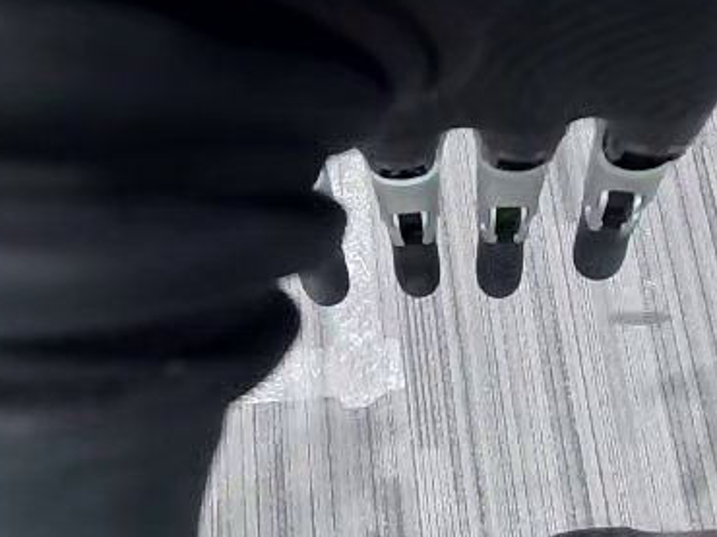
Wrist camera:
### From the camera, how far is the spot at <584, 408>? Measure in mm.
553 millimetres, roughly.

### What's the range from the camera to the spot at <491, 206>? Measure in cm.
It's about 16.4 centimetres away.

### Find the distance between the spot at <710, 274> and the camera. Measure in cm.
It's roughly 56.0 centimetres from the lens.

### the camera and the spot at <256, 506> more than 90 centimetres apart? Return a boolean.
false

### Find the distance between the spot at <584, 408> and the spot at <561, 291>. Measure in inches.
4.5 inches or so.

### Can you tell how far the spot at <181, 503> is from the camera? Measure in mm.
Roughly 71 millimetres.

